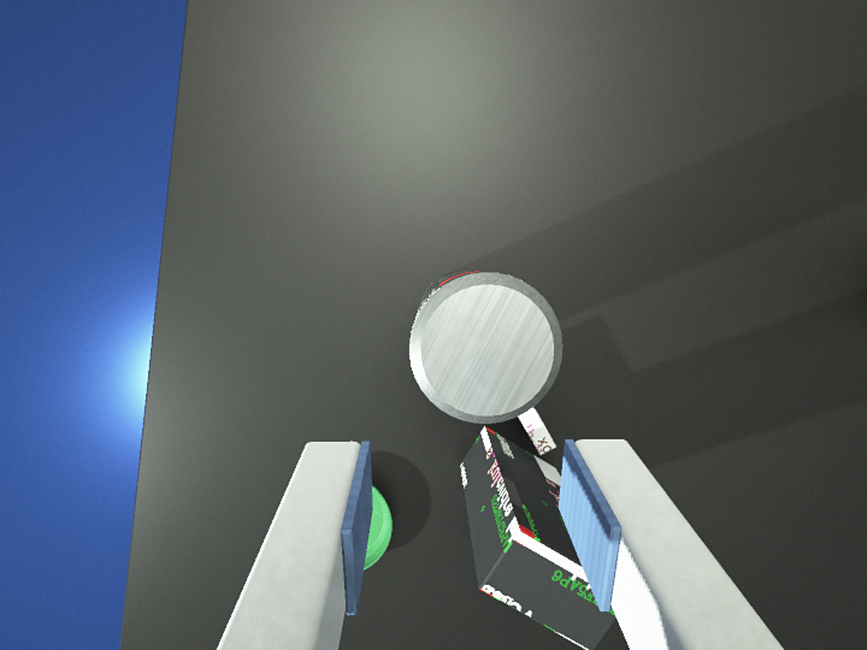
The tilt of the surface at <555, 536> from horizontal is 90°.
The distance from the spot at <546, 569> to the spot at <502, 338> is 9.5 cm.
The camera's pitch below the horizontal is 83°.
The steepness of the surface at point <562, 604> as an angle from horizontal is 0°.
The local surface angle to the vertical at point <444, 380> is 90°.
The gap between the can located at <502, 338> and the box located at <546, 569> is 4.6 cm.
